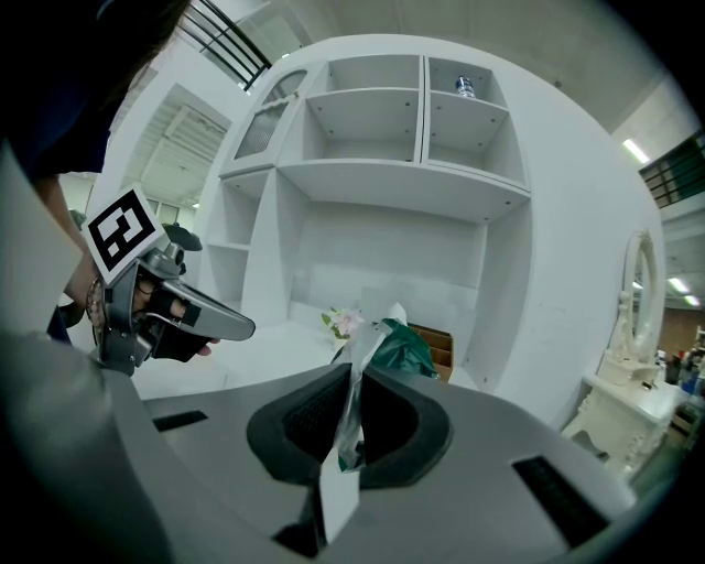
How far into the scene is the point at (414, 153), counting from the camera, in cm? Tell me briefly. From the viewpoint of this photo, the point at (414, 153) is 32.7 cm away.
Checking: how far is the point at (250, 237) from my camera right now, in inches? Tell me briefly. The point at (250, 237) sits 26.3 in from the camera.
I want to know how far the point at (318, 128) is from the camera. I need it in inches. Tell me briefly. The camera sees the point at (318, 128) at a depth of 20.7 in.
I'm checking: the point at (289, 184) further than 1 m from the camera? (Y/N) N.
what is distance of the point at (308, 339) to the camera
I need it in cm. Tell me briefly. The point at (308, 339) lies at roughly 50.5 cm from the camera.
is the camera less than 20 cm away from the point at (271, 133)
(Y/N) N.
